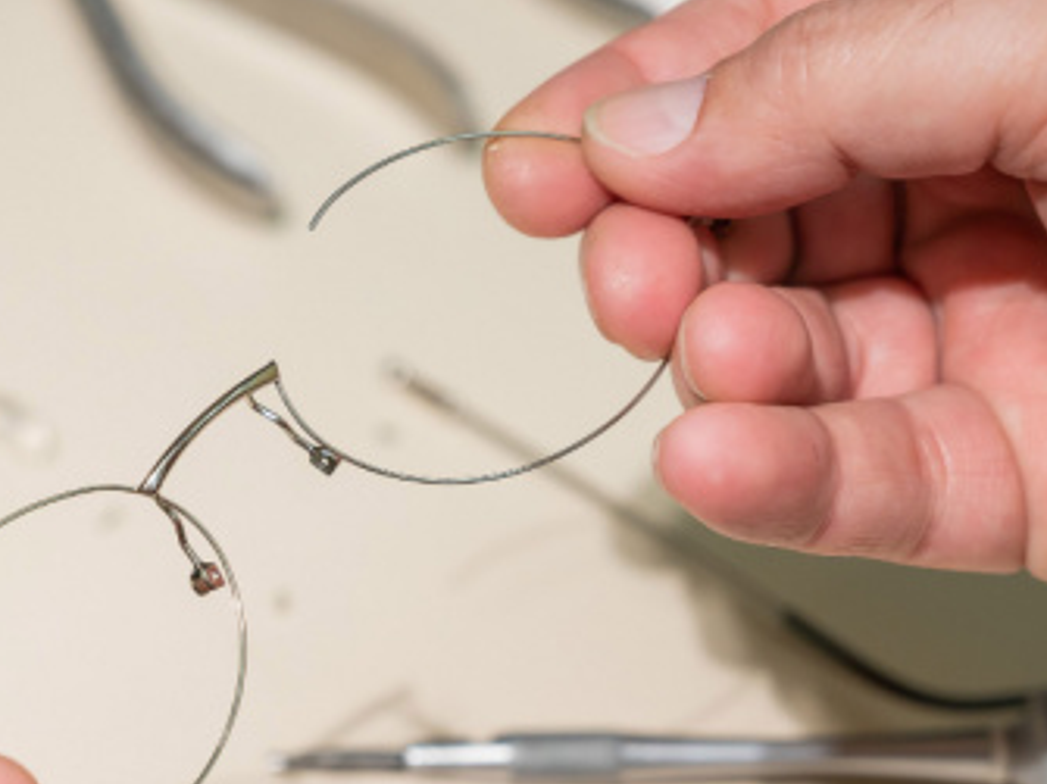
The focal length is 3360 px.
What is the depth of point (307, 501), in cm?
45.2
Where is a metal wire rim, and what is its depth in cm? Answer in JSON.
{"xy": [54, 501], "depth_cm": 41.9}
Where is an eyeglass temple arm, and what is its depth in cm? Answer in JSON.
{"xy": [792, 616], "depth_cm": 44.6}
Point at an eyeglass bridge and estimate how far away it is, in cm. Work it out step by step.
Location: (182, 441)
Edge pixels: (179, 541), (282, 376)
Apparent span = √((282 − 179)² + (541 − 376)²) = 195 px
Real span ≈ 2.5 cm
Distance from the camera = focal length × real span ÷ apparent span = 3360 × 2.5 ÷ 195 = 43.1 cm
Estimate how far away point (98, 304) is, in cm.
47.4
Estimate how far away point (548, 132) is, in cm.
41.6
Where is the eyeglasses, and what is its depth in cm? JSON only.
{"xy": [304, 438], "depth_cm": 44.7}
